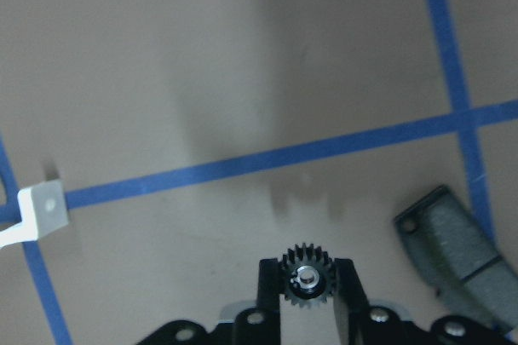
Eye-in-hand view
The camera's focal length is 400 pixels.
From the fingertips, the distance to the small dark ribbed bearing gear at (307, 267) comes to 14 mm.
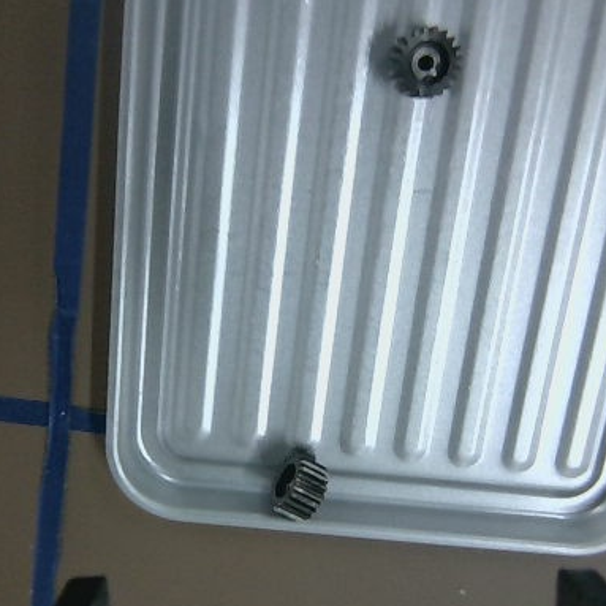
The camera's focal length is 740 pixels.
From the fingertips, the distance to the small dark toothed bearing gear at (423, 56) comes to 157 mm.
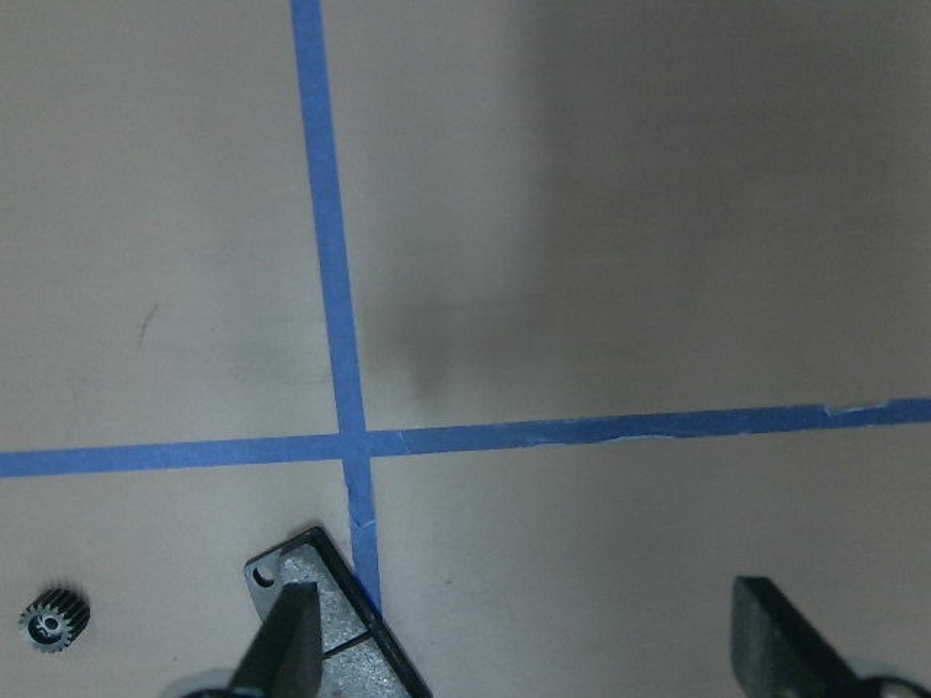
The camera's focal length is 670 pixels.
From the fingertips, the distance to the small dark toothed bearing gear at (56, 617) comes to 199 mm.
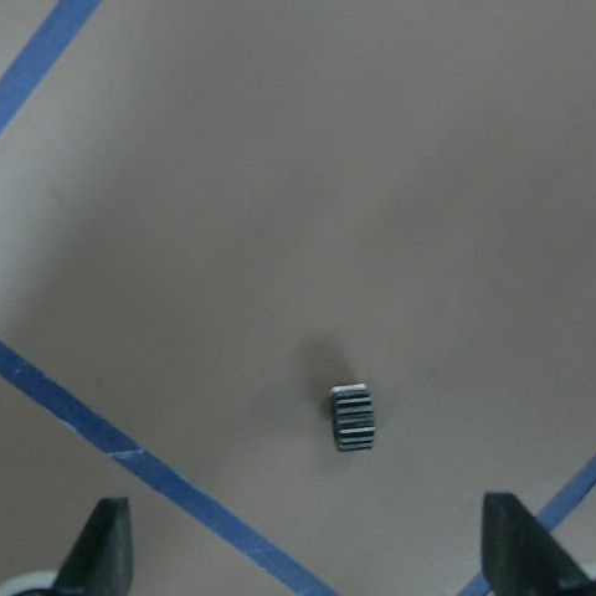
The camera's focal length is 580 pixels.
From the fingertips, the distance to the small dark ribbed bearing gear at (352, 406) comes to 52 mm.
